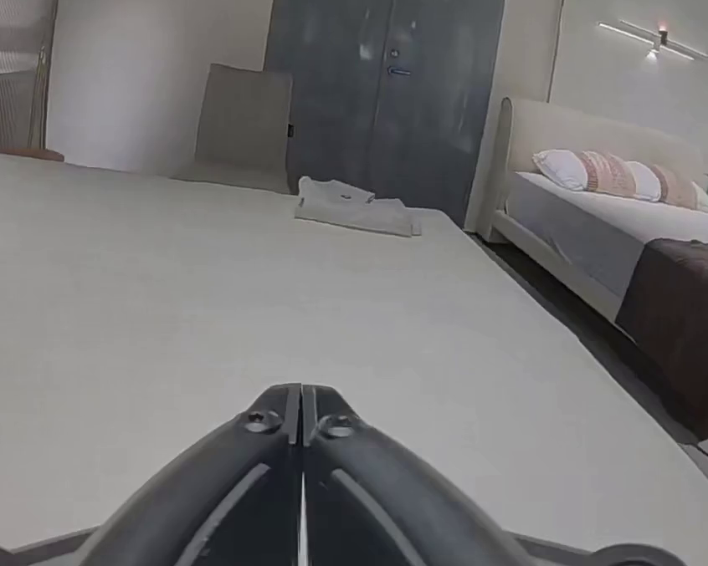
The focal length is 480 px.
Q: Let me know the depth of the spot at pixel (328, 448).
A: Measured from the camera, the spot at pixel (328, 448) is 9.1 cm away.
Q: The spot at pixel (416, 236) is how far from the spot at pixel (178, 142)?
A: A string stretched from the spot at pixel (178, 142) to the spot at pixel (416, 236) would measure 204.4 cm.
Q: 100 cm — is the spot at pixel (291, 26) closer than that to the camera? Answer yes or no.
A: No
